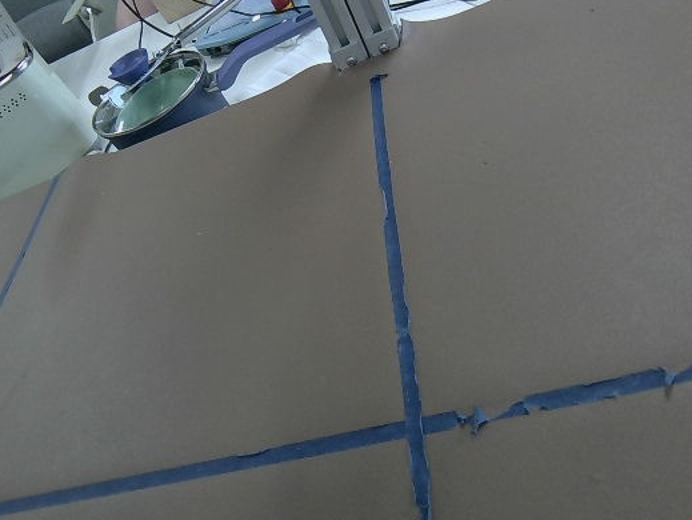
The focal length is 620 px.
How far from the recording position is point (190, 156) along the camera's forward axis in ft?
2.043

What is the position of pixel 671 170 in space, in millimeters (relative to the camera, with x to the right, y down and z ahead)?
(194, -54, 376)

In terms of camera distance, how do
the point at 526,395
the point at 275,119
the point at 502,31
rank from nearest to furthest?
the point at 526,395 < the point at 502,31 < the point at 275,119

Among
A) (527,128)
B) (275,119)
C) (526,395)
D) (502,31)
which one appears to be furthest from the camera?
(275,119)

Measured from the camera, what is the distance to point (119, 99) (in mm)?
763

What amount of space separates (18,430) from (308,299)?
0.250 m

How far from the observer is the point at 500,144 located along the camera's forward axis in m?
0.449

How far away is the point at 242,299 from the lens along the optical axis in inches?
17.98

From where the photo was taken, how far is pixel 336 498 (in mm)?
330

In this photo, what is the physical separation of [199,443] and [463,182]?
0.250m

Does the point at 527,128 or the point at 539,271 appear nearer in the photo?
the point at 539,271

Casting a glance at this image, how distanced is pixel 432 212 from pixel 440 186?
0.084ft

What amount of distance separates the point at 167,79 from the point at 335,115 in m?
0.340

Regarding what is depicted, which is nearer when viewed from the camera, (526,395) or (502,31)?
(526,395)

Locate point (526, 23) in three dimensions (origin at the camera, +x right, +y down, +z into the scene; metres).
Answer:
(0.154, -0.204, 0.530)

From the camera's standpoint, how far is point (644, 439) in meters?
0.290

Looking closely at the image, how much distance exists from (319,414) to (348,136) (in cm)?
25.7

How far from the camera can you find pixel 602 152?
40.6cm

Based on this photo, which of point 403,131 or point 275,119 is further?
point 275,119

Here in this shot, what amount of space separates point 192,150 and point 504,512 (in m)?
0.468

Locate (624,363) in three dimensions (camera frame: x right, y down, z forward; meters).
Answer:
(0.138, 0.051, 0.315)

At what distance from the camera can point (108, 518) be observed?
38.1 centimetres

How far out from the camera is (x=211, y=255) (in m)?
0.505
